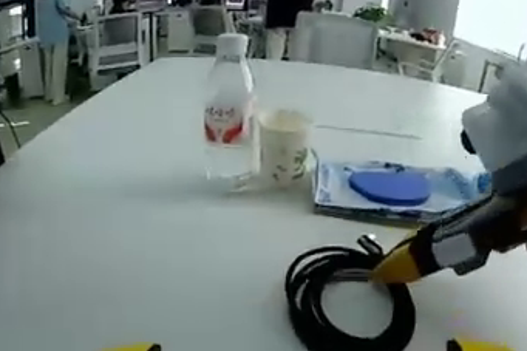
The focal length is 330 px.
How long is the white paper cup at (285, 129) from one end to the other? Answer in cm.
9.3
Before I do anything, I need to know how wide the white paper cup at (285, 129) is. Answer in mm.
53
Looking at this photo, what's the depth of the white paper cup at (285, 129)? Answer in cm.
37.1
